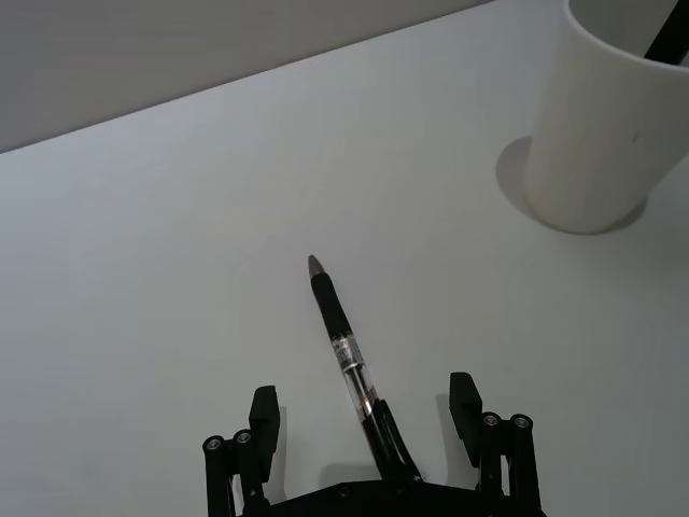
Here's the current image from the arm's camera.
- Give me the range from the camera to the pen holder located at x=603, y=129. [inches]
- Maybe 7.8 in.
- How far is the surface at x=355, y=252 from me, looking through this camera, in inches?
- The depth is 10.6 in.
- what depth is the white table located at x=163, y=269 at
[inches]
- I'd estimate 10.2 in.
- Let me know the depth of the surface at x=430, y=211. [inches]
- It's about 11.4 in away.
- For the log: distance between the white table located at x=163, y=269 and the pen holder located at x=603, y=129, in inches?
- Close to 9.9 in.
